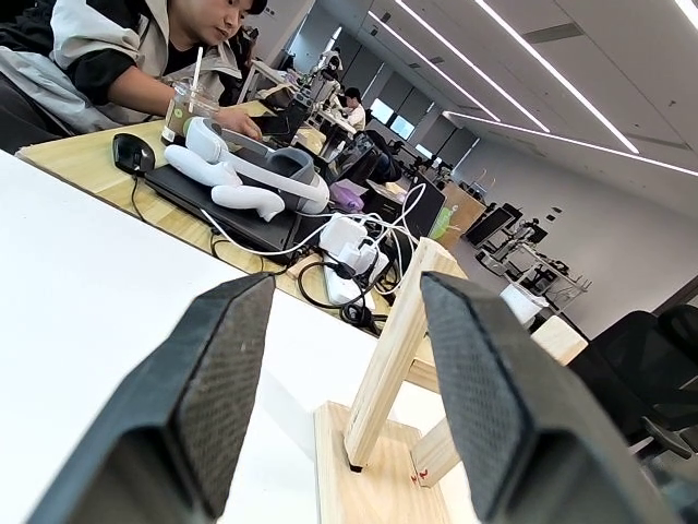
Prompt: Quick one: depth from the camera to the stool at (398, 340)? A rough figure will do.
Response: 0.26 metres

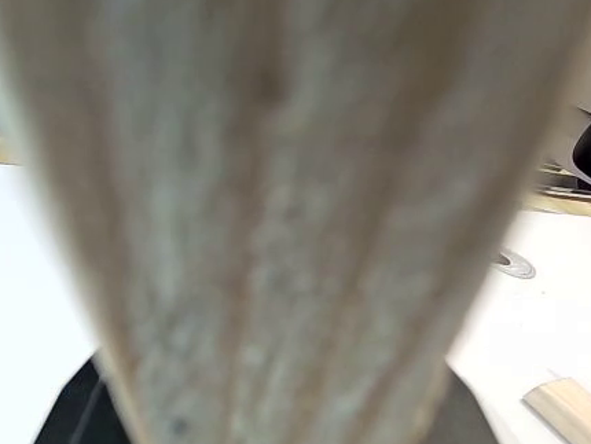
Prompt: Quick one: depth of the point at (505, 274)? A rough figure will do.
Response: 0.47 metres

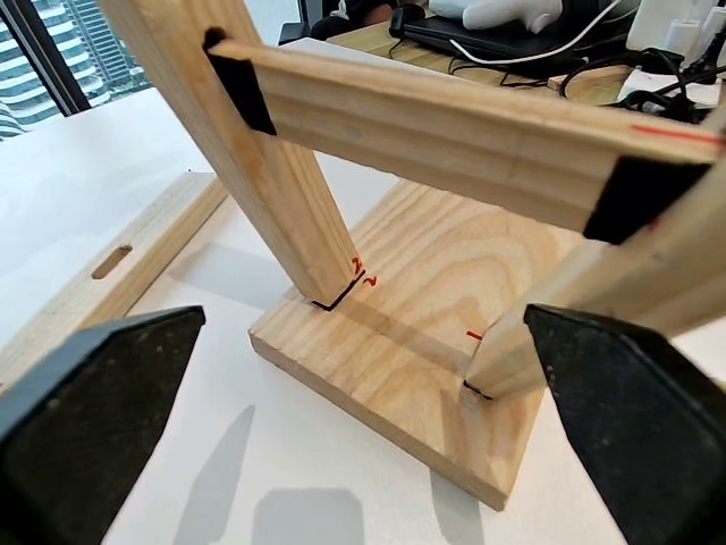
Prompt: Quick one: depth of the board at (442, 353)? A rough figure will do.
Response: 0.16 metres

